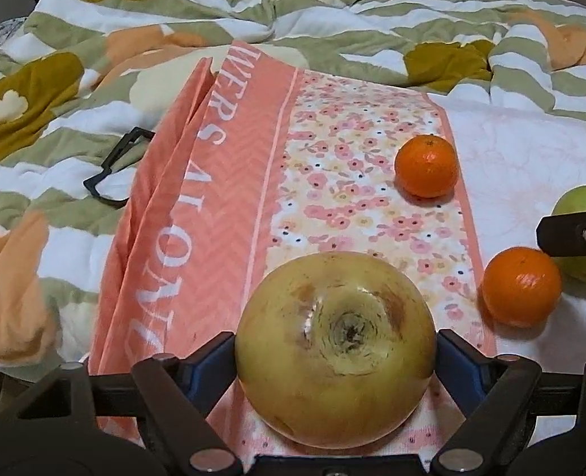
Query: If you measured straight from the big yellow pear at pixel (335, 349) to the peach towel at pixel (202, 210) with a ruler, what would you get, in centimetres? Just the number.
Result: 14.0
Query: what is distance of pixel (57, 305) to the camera
Measure in centimetres. Just the number.
Result: 43.9
Query: Could you estimate how far the peach towel at pixel (202, 210) is from the camera, in centimetres? Just the number.
Result: 23.1
Query: Estimate the real-world distance between the striped floral quilt at pixel (55, 86) and pixel (98, 42). Measure in centimetres. Just the number.
Result: 11.8
Query: What's the as-the-crow-flies distance from pixel (93, 214) to pixel (543, 402), in centimetres? Just the number.
Result: 52.8
Query: Distance of the big yellow pear at pixel (335, 349) from the lens, in centimetres? Just the number.
Result: 11.5
Query: How far away does the striped floral quilt at pixel (55, 86) sit from the point where this was shot, in centimetres? Just the number.
Result: 67.1
Query: How far from the camera would you say pixel (93, 214) is, in centimetres? Just the number.
Result: 50.0
